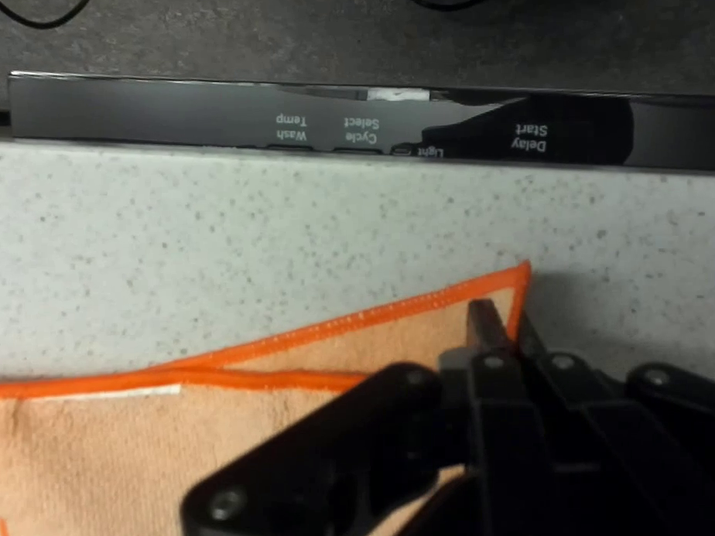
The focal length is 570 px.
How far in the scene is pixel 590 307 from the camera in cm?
17.2

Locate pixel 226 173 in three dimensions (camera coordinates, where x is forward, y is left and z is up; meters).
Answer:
(0.186, 0.042, 0.031)

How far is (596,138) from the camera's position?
21.7 cm

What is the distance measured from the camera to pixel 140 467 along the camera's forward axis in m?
0.214

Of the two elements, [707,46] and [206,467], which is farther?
[707,46]

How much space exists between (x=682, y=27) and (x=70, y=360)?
40.22 inches

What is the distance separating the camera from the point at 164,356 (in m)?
0.207

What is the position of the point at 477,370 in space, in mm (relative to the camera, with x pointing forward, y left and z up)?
(124, -26, -23)

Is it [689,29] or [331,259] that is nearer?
[331,259]

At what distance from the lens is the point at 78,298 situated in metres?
0.208

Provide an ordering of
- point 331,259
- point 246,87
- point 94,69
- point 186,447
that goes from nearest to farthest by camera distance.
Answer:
point 331,259
point 186,447
point 246,87
point 94,69

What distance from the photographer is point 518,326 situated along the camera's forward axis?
148 mm

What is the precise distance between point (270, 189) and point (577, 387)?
0.112 metres

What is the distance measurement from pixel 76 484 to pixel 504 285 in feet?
0.578

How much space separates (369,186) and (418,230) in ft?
0.067

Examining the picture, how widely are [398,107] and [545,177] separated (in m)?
0.085

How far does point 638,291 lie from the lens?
168 millimetres

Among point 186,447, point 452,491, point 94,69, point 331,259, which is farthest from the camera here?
point 94,69

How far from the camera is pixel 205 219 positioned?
0.191m

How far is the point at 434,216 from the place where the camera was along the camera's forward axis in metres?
0.175

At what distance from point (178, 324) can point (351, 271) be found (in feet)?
0.217

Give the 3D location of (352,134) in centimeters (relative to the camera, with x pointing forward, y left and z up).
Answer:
(23.7, 0.2, 5.6)

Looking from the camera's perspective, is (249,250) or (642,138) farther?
(642,138)
